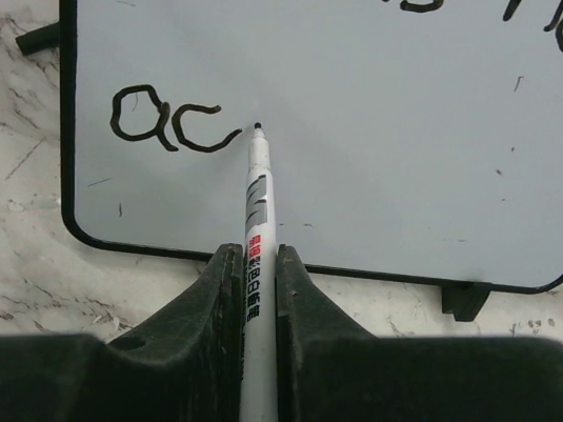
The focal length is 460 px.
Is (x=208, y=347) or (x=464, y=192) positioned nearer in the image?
(x=208, y=347)

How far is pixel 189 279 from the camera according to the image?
0.26 meters

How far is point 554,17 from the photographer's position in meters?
0.18

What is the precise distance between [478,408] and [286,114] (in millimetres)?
177

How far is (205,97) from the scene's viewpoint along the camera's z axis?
19.1 cm

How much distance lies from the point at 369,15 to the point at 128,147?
0.383 ft

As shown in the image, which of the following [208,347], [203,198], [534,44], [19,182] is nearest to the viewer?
[208,347]

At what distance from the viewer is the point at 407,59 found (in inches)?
7.39

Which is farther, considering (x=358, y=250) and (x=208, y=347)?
(x=358, y=250)

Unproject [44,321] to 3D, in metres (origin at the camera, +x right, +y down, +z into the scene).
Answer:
(-0.121, 0.056, 0.231)

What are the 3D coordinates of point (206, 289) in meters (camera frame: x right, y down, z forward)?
(-0.017, 0.018, 0.102)

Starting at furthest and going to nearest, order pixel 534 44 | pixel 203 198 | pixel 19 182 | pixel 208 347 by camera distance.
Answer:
1. pixel 19 182
2. pixel 203 198
3. pixel 534 44
4. pixel 208 347

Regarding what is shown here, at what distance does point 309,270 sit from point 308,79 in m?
0.12

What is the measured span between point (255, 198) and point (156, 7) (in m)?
0.08

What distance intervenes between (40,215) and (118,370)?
23.5cm

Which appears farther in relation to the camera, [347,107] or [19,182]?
[19,182]

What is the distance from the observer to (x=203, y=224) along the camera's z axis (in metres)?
0.23

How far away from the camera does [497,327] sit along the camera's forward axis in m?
0.31

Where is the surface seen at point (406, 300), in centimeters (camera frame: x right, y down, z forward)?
(8.1, 5.8, 29.7)

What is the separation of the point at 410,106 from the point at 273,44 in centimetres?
6.8

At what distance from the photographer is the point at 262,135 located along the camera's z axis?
0.19 m

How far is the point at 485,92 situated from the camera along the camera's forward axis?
0.657ft

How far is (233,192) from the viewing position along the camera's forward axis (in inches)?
8.81
